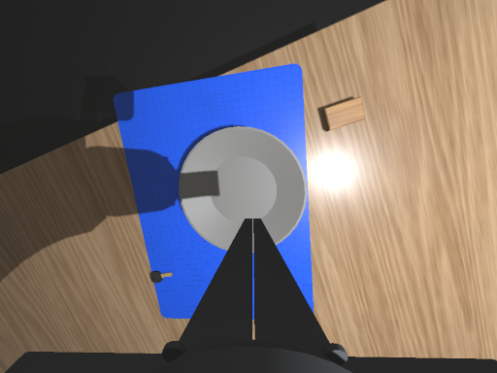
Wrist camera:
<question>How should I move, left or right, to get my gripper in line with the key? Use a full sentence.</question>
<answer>Relative to the gripper, the key is on the left.</answer>
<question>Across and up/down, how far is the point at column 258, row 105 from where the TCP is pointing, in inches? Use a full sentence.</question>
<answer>For a straight-on approach to the point at column 258, row 105, shift the end effector 0.3in right and 3.9in up.</answer>
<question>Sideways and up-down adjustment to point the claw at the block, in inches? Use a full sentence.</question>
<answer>The end effector points straight at the block after shifting 4.4in right and 3.4in up.</answer>
